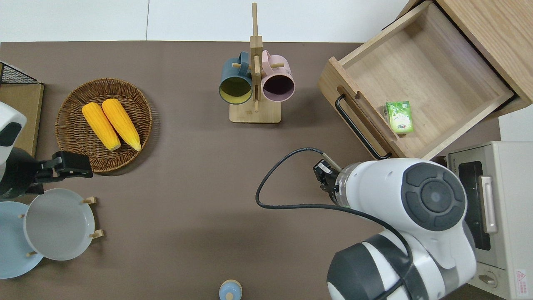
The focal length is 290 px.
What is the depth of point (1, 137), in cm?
33.8
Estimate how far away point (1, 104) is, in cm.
34.8
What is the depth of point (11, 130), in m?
0.346
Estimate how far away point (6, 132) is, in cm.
34.2
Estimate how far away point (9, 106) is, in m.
0.351
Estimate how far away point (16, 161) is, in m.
0.378
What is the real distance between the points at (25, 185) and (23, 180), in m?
0.010
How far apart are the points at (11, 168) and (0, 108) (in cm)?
7.6
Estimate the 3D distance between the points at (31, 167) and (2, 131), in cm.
8.0
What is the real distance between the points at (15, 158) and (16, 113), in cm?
6.9
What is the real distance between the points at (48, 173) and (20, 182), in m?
0.047
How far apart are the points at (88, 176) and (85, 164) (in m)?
0.048
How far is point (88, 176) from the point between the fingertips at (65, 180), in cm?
5.1
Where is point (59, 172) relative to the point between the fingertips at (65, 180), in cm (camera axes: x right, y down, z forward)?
3.3, -1.8, -6.0
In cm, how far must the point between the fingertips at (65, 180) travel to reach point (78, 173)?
7.2
